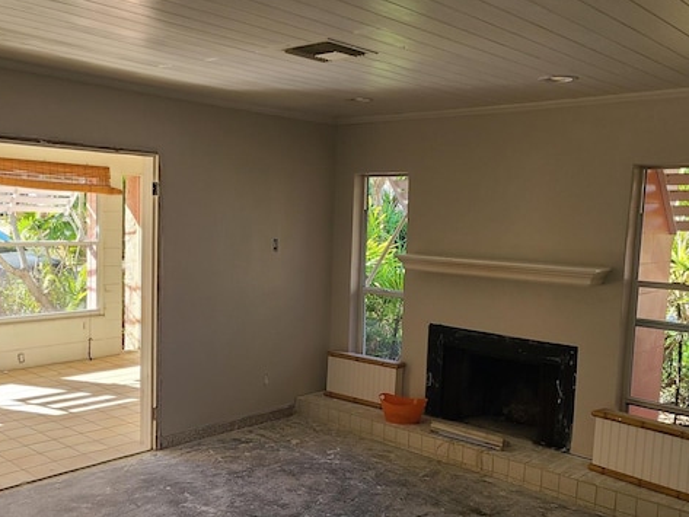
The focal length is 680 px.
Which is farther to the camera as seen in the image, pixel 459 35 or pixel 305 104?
pixel 305 104

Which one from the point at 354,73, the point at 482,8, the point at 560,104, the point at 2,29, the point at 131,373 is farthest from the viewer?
the point at 131,373

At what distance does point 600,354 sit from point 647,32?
219cm

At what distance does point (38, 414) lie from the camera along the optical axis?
5.35 meters

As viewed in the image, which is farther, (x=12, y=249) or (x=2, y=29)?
(x=12, y=249)

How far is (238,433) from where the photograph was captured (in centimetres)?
501

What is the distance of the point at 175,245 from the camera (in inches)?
180

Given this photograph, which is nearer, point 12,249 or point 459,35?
point 459,35

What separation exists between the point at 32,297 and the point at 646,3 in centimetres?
661

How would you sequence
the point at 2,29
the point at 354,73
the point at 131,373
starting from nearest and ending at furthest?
the point at 2,29 → the point at 354,73 → the point at 131,373

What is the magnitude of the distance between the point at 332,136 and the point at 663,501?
353cm

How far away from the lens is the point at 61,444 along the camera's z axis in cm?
463

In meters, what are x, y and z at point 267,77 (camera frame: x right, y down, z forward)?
(-0.45, -1.04, 3.94)

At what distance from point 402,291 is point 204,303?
1591 mm

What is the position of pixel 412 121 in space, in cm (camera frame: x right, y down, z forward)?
(51, -103, 522)

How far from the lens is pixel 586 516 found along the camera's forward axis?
3.89m

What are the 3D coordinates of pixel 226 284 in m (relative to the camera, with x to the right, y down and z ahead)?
(-0.86, 0.19, 4.94)

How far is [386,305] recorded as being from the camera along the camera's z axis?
220 inches

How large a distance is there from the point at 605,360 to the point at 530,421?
2.99 ft

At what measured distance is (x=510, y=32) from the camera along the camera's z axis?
2810 millimetres

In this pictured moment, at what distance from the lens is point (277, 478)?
418cm

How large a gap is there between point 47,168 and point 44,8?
15.6 feet

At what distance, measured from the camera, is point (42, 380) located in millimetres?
6438
